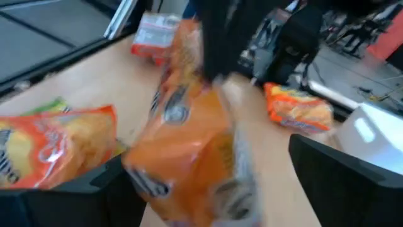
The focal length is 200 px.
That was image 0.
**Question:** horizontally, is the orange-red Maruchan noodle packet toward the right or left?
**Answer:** Right.

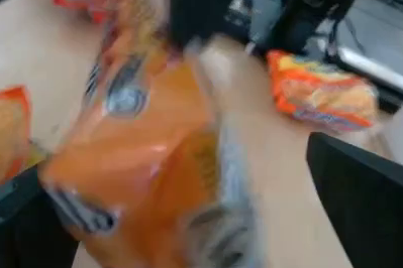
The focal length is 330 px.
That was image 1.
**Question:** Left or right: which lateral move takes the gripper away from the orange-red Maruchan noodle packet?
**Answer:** Left.

